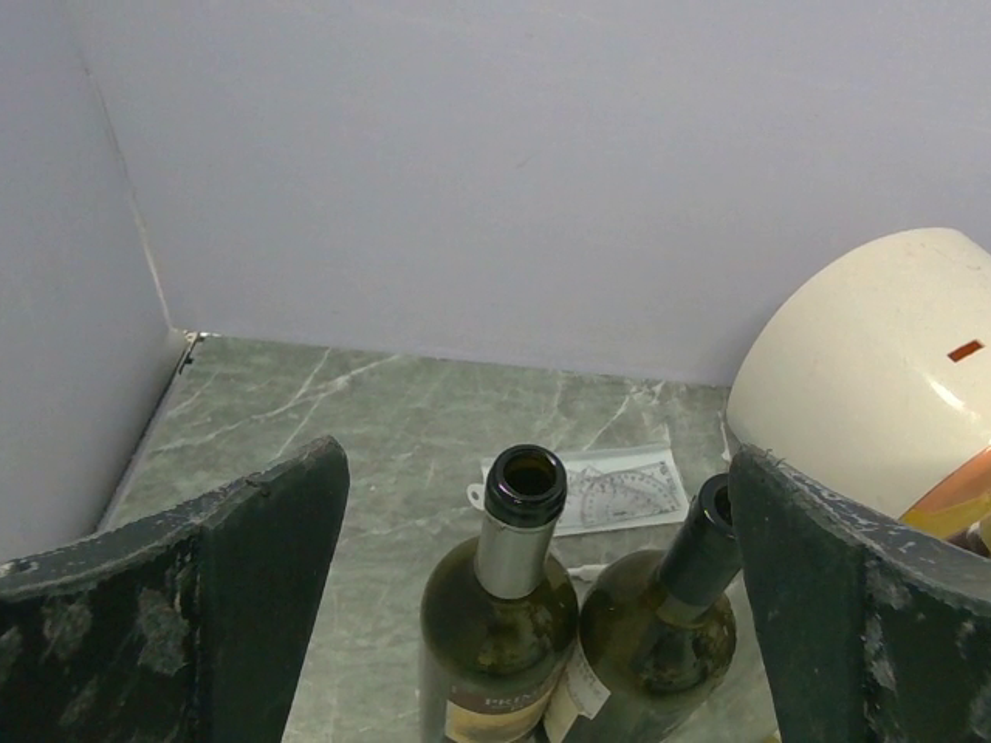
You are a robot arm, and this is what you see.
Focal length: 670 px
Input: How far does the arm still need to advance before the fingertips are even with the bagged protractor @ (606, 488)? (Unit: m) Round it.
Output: 0.21
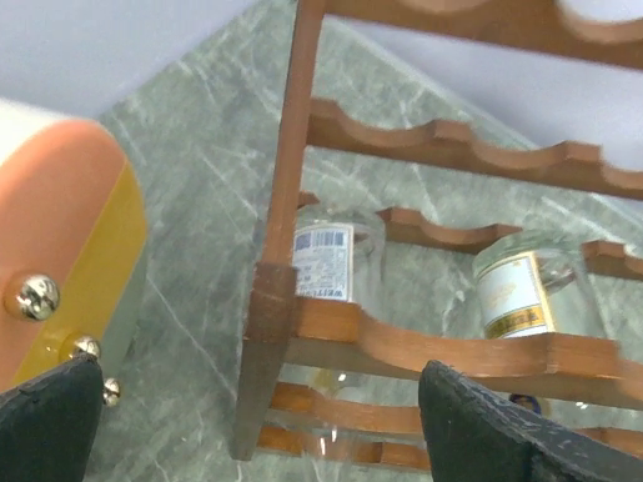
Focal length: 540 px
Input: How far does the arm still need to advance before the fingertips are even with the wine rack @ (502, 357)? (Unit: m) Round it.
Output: 0.03
